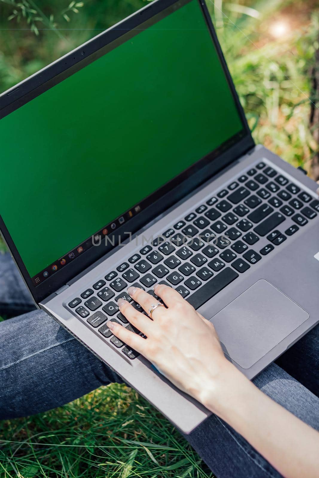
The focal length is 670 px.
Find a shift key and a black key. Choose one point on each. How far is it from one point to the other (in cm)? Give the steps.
Shift key: at (269, 223), depth ~ 88.6 cm
Black key: at (212, 288), depth ~ 83.5 cm
Gap in the image plane ~ 11.3 cm
Depth gap = 88.6 - 83.5 = 5.1 cm
Total distance = sqrt(gap in the image plane**2 + depth gap**2) = sqrt(11.3**2 + 5.1**2) = 12.4 cm
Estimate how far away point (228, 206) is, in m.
0.900
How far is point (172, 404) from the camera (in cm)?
75.3
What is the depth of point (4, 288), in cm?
104.4
